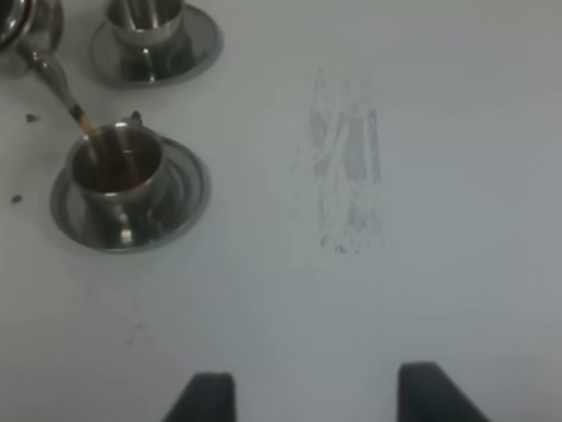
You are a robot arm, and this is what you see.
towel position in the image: Not visible
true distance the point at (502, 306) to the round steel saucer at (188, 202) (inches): 7.5
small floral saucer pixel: Not in frame
